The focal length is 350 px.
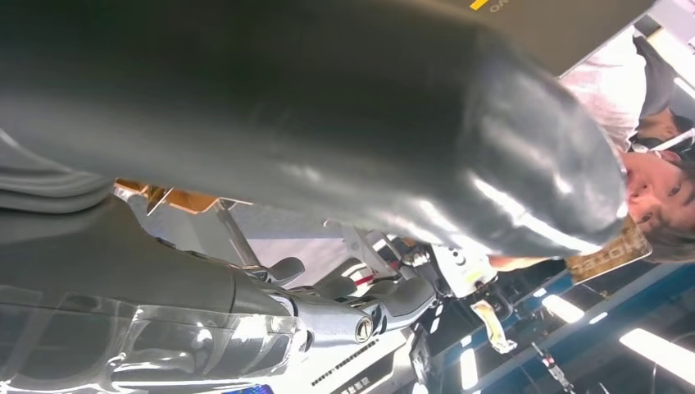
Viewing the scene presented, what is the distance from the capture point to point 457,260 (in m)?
2.046
